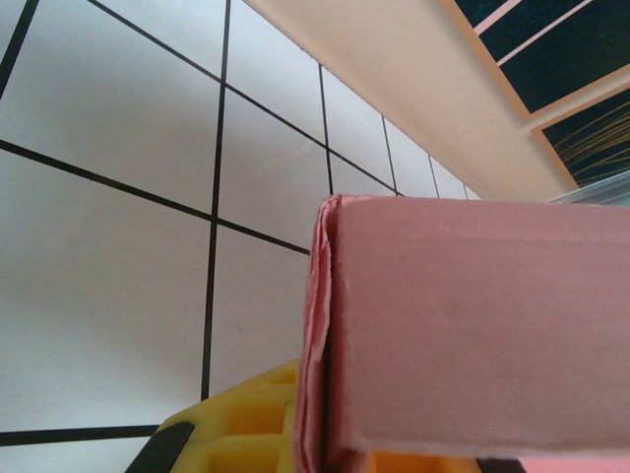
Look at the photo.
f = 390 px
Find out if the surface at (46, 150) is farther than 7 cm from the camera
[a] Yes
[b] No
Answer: a
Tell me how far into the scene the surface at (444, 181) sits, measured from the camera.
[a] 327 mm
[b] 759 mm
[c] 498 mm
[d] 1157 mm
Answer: c
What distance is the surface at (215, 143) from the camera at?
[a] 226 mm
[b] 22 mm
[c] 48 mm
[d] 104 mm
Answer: a
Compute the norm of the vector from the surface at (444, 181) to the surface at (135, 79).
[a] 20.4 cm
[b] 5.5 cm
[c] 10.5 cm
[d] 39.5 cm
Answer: d
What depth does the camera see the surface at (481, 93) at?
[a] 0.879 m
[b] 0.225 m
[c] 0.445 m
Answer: c
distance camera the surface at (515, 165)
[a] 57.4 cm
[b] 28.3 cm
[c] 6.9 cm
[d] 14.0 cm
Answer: a
